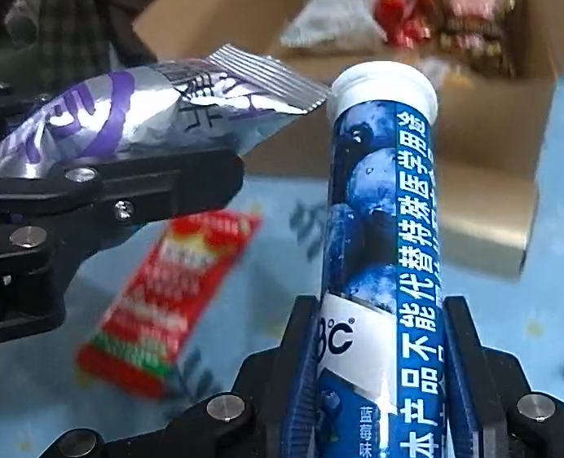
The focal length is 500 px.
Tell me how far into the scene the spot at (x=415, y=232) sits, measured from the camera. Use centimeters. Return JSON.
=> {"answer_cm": 10.8}
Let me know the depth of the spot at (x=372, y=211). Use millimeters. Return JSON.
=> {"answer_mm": 110}
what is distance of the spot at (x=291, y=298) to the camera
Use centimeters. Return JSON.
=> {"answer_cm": 27.8}
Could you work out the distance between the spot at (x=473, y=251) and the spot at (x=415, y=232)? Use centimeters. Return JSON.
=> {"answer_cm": 16.3}
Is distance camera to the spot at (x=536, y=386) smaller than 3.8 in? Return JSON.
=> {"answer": false}
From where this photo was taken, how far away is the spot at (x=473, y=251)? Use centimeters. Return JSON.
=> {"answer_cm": 25.4}
